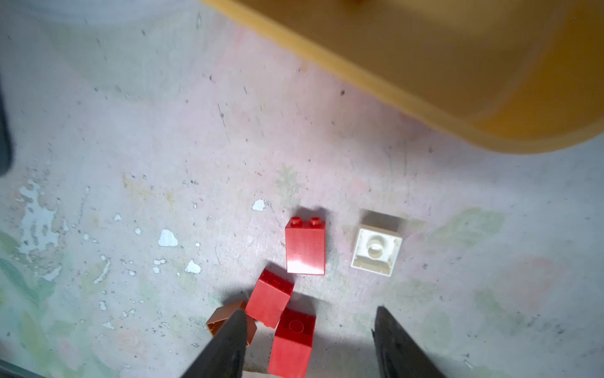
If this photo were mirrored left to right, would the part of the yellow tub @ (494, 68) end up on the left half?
yes

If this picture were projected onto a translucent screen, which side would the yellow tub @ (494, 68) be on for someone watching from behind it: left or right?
left

